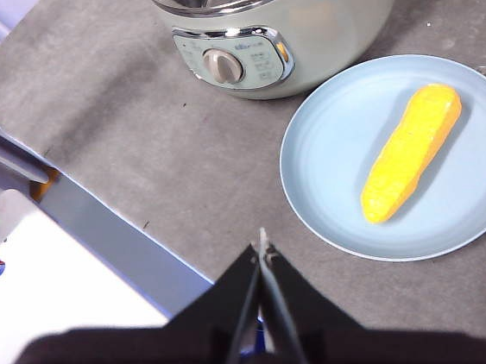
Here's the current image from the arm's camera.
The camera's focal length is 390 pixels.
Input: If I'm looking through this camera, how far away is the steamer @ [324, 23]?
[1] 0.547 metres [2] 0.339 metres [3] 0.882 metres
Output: [2]
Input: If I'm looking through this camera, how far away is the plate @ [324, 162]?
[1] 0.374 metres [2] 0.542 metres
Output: [1]
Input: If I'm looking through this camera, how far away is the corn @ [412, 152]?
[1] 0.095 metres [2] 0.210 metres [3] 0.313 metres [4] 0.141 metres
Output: [3]
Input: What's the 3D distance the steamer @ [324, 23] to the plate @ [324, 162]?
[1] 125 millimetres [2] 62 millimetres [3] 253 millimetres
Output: [1]
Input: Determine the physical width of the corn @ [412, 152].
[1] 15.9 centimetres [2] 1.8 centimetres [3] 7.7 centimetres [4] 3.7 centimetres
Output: [4]
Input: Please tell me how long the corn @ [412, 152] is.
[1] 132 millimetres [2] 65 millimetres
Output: [1]
